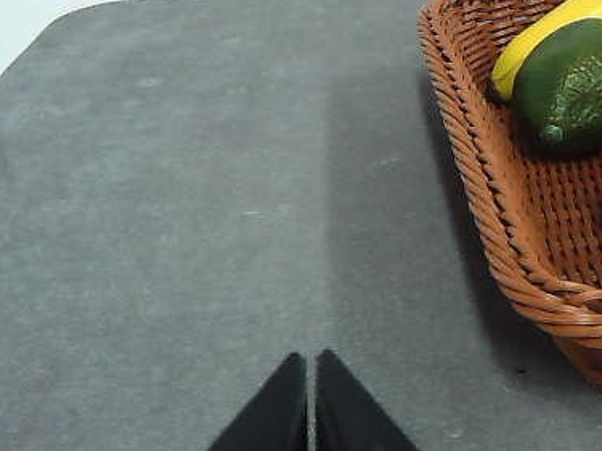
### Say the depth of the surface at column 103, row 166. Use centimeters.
~44.1 cm.

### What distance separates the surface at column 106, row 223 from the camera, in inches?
~15.3 in.

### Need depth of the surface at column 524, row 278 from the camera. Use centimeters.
~22.0 cm.

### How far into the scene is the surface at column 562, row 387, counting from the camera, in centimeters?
~26.0 cm.

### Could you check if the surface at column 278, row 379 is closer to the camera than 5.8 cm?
No.

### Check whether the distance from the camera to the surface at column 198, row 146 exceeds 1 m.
No.

